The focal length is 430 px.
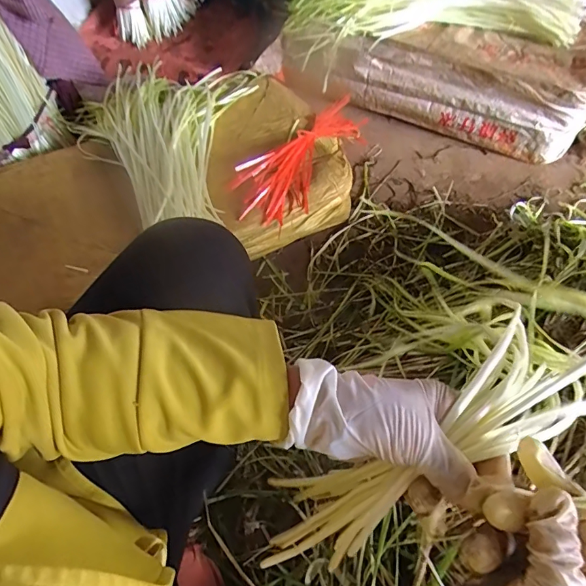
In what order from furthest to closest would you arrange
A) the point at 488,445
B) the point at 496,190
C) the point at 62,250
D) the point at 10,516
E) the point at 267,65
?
the point at 267,65 > the point at 496,190 > the point at 62,250 > the point at 488,445 > the point at 10,516

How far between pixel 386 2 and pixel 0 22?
0.708 m

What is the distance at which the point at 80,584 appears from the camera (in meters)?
0.179

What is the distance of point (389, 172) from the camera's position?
0.922 m

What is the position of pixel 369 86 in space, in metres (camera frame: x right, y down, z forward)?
(0.169, -0.454, 0.941)

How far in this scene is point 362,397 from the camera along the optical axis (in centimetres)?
27.1

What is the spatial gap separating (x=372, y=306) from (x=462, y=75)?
1.703 ft

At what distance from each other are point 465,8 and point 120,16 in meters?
0.854

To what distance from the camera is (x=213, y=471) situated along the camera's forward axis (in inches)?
23.63

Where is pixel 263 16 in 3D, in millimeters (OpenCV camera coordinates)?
(-90, -856, 1323)

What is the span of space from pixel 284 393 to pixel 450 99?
2.739 feet

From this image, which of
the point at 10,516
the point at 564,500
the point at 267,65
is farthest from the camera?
the point at 267,65

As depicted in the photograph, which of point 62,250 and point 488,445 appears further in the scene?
point 62,250

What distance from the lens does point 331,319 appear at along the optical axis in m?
0.724

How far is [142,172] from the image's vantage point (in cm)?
72.6

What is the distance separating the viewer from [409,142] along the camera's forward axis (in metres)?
0.969

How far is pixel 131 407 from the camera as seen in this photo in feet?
0.895

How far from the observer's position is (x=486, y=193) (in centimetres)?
88.1

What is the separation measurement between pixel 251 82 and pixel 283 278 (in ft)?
1.311

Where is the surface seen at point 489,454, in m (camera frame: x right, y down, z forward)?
(0.125, 0.103, 0.272)

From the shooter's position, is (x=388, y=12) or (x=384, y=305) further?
(x=388, y=12)

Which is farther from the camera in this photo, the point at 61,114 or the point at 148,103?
the point at 61,114
